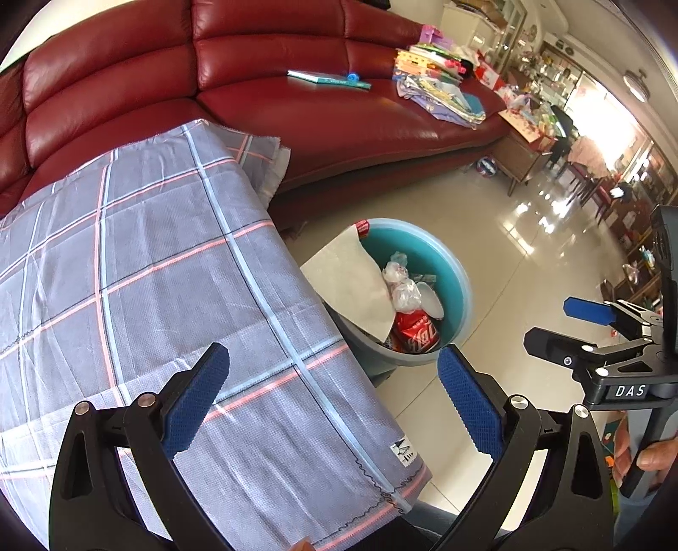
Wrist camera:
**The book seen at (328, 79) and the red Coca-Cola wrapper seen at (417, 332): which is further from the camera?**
the book

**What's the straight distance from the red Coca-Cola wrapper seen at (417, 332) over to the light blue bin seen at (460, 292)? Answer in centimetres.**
9.7 centimetres

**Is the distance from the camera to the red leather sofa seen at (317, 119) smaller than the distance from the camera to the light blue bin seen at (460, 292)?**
no

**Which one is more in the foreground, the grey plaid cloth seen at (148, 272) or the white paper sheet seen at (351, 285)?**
the grey plaid cloth

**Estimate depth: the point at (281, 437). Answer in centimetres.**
17.7 centimetres

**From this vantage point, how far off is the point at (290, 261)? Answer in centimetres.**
27.0 centimetres

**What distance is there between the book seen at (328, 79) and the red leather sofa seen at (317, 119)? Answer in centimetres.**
32.3 centimetres

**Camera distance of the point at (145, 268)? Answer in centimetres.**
22.9 centimetres

